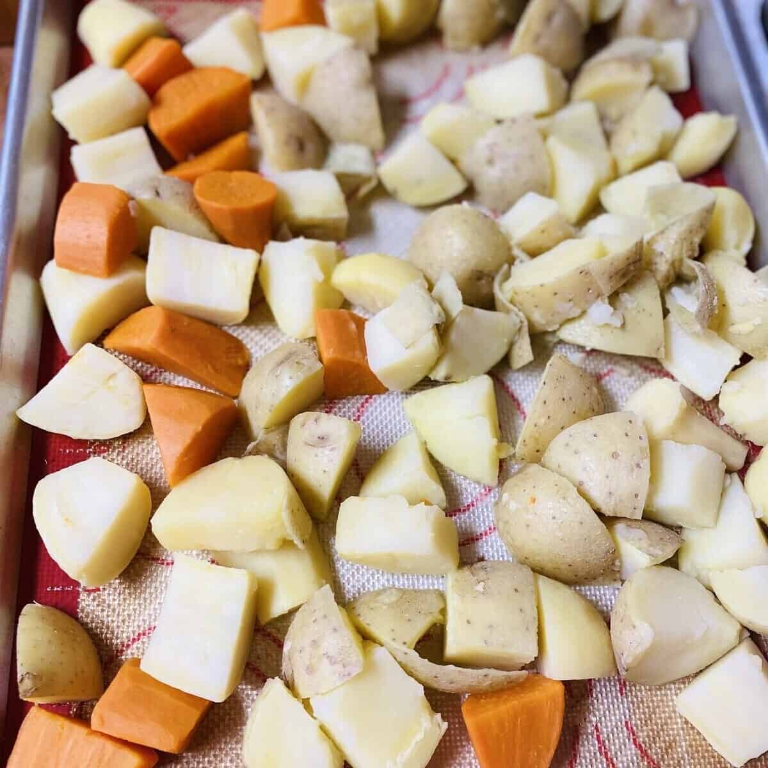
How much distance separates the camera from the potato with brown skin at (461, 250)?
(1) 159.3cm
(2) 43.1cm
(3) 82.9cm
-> 2
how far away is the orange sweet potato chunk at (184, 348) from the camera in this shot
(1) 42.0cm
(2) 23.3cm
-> 1
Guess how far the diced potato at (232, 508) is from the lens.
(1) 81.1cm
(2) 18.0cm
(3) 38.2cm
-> 3
